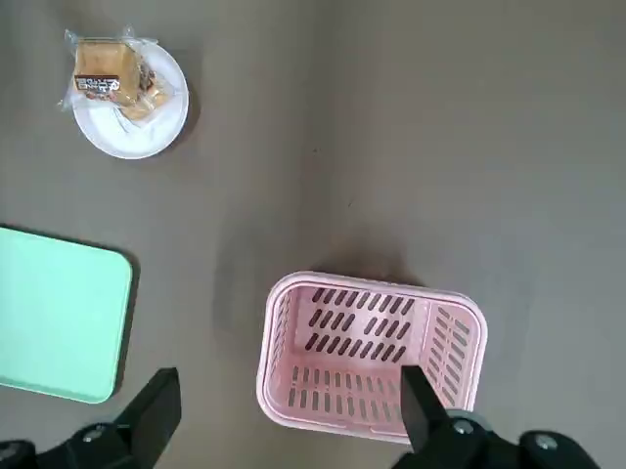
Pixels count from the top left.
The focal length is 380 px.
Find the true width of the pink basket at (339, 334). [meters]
0.197 meters.
